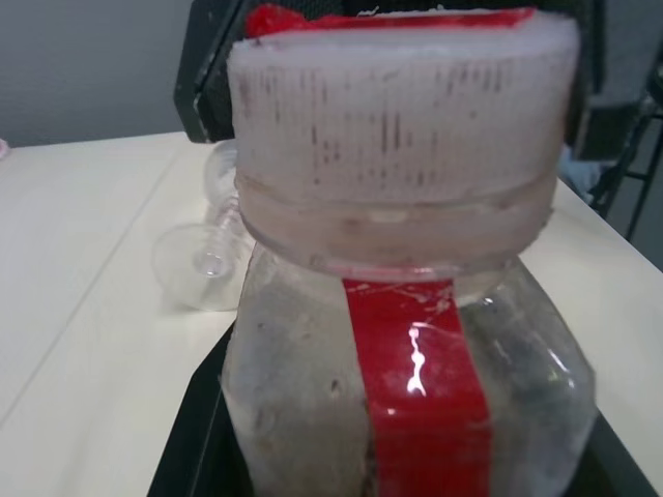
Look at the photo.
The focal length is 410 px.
What's the camera's distance to the spot at pixel column 599, row 218 in cm? Leave out the unit. Answer: 31.4
From this vantage point, how far off is the spot at pixel column 168, row 301 in cm? Leave out the unit. Answer: 28.2
i need the depth for the spot at pixel column 195, row 117
Report lengths in cm. Leave out the unit. Answer: 6.1
